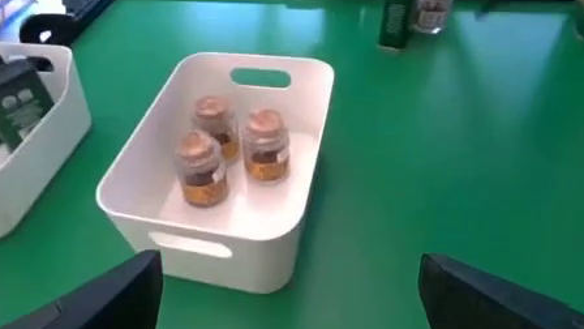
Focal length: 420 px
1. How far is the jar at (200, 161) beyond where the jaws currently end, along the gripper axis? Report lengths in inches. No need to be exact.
Approx. 9 in.
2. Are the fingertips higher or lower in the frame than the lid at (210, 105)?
In the frame, the fingertips appear lower than the lid at (210, 105).
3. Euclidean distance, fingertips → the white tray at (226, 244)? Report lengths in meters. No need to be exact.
That's about 0.15 m.
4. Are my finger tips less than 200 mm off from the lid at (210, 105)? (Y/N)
N
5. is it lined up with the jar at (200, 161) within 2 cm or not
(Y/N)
N
